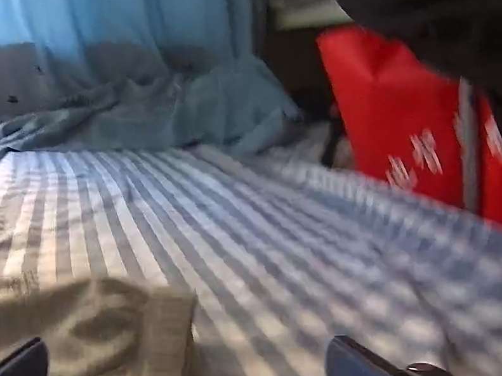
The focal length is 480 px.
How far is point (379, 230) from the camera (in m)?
0.52
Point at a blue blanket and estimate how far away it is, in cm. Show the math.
Pixel: (237, 106)
Endpoints: (13, 150), (288, 98)
Apparent size = √((288 - 13)² + (150 - 98)²) = 280 px
True size ≈ 66.4 cm
Depth = focal length · true size / apparent size = 480 · 66.4 / 280 = 113.8 cm
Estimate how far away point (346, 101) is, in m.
0.64
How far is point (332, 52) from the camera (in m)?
0.63
